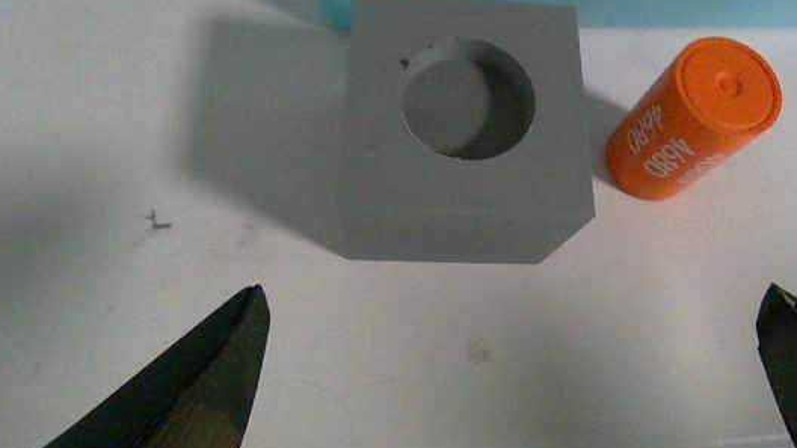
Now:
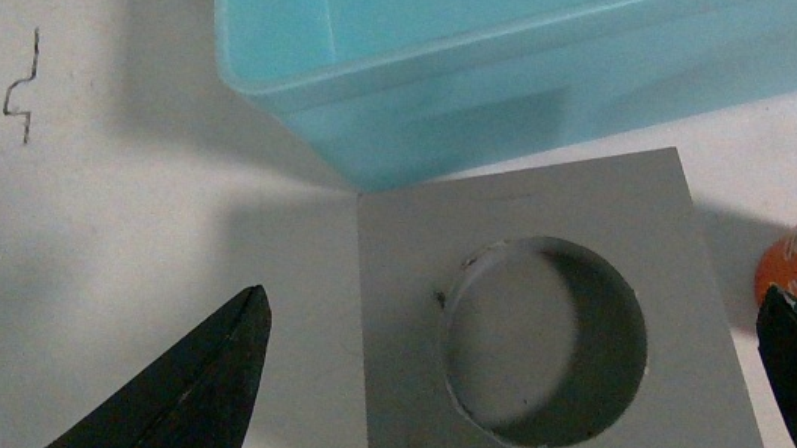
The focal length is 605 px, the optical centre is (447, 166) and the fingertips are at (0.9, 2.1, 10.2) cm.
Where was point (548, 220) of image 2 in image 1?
[485, 31]
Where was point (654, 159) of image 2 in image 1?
[561, 11]
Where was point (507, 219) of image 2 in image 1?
[458, 25]
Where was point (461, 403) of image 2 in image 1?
[408, 128]
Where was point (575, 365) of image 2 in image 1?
[481, 134]
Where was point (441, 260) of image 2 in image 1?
[409, 41]
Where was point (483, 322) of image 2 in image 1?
[429, 93]
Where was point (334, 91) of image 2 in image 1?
out of view
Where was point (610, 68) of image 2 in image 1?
out of view
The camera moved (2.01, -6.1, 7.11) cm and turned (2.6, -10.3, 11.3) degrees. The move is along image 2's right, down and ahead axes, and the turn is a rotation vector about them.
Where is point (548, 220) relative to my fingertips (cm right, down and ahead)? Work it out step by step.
Match in image 1: (485, 31)
Lens distortion: small
With the camera's turn undone = (485, 31) rotated by (-2.6, 10.3, -11.3) degrees = (570, 41)
Parallax in y = 41 - 220 = -179 px
Pixels from centre = 41 - 166 = -125 px
Depth = (focal length * move down - pixels from centre * move ahead) / parallax = (605 * (-6.1) - (-125) * 7.11) / (-179) = (-3690.5 - (-888.75)) / (-179) = -2801.75 / (-179) = 15.7 cm
Right of the camera = (x - centre x) * depth / focal length = (548 - 447) * 15.7 / 605 = 2.6 cm
Down from the camera = (y - centre y) * depth / focal length = (220 - 166) * 15.7 / 605 = 1.4 cm
Offset = (right, down, depth) - fingertips = (2.6, 1.4, 15.7) - (0.9, 2.1, 10.2) = (1.7, -0.7, 5.5) cm
Between the fingers? no
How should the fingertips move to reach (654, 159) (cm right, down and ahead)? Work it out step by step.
Match in image 1: (561, 11)
Lens distortion: small
With the camera's turn undone = (561, 11) rotated by (-2.6, 10.3, -11.3) degrees = (644, 2)
Parallax in y = 2 - 159 = -157 px
Pixels from centre = 2 - 166 = -164 px
Depth = (focal length * move down - pixels from centre * move ahead) / parallax = (605 * (-6.1) - (-164) * 7.11) / (-157) = (-3690.5 - (-1166.04)) / (-157) = -2524.46 / (-157) = 16.1 cm
Right of the camera = (x - centre x) * depth / focal length = (654 - 447) * 16.1 / 605 = 5.5 cm
Down from the camera = (y - centre y) * depth / focal length = (159 - 166) * 16.1 / 605 = -0.2 cm
Offset = (right, down, depth) - fingertips = (5.5, -0.2, 16.1) - (0.9, 2.1, 10.2) = (4.6, -2.3, 5.9) cm
Between the fingers? no
